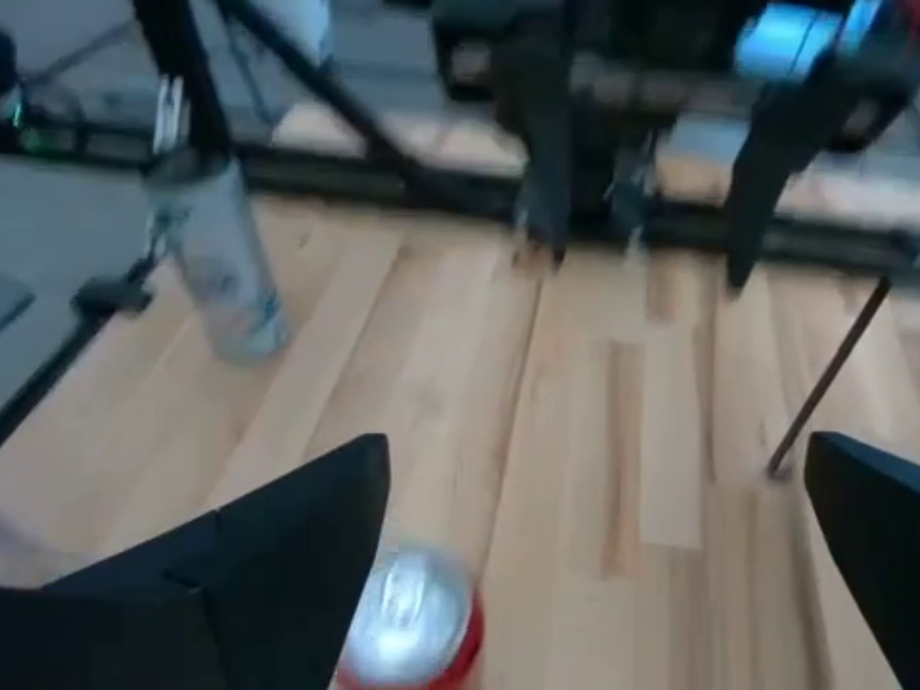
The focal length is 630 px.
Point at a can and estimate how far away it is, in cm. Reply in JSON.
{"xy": [204, 229], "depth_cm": 38.4}
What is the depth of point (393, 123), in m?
0.729
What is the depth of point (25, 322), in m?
0.487
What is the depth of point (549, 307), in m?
0.542
